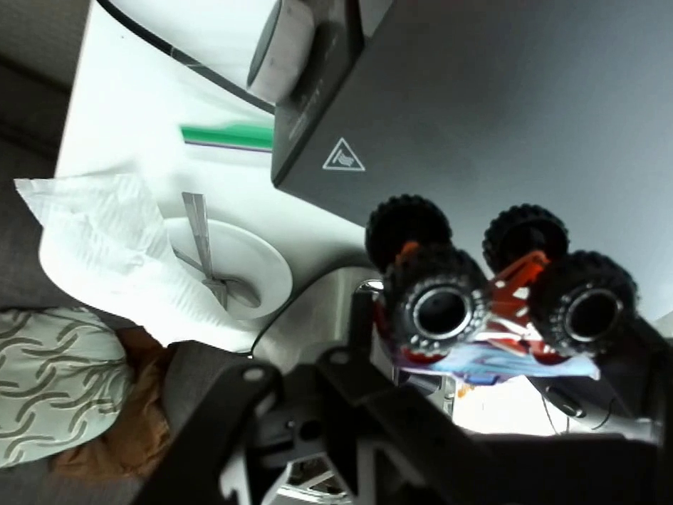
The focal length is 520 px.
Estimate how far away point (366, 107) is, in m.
0.182
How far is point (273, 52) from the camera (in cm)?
20.1
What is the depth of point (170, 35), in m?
0.379
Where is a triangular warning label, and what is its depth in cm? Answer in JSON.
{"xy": [344, 161], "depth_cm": 20.1}
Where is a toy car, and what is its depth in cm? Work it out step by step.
Pixel: (524, 323)
Edges: (383, 285), (635, 304)
Apparent size = sqrt((635 - 383)**2 + (304 - 285)**2) = 253 px
Real size ~ 6.7 cm
Distance = focal length * real size / apparent size = 520 * 6.7 / 253 = 13.8 cm
